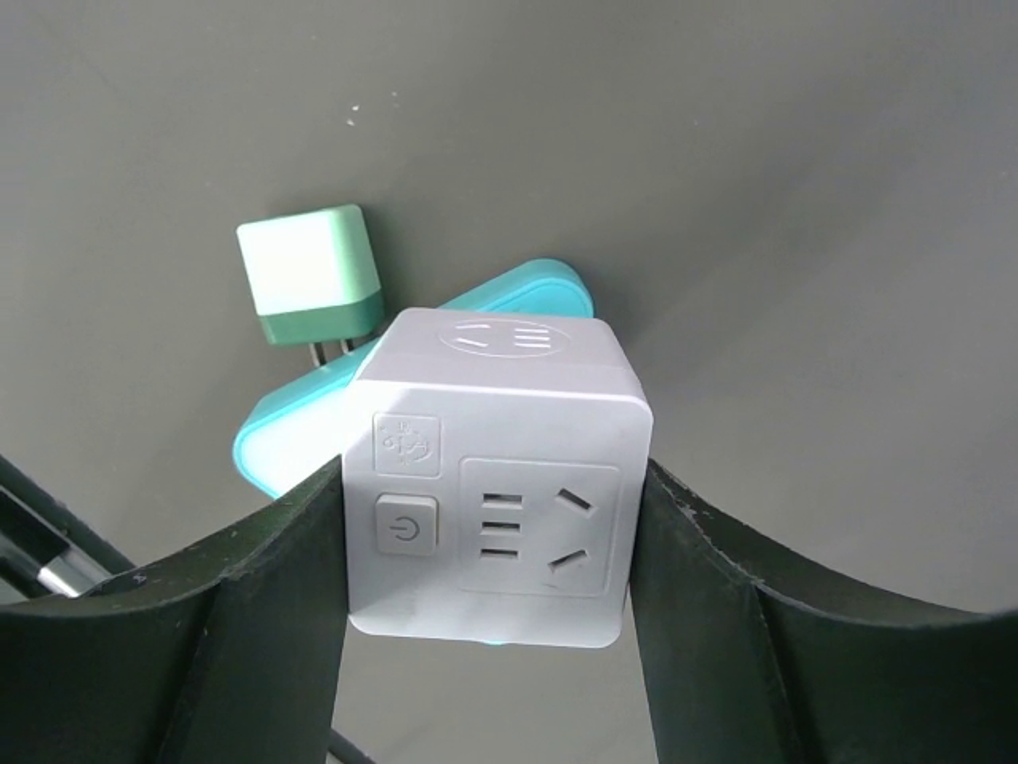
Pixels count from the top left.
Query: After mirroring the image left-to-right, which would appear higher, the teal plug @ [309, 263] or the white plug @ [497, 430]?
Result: The teal plug
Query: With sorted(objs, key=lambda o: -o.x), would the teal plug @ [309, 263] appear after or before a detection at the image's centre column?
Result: After
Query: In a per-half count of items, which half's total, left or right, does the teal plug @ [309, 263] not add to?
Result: Right
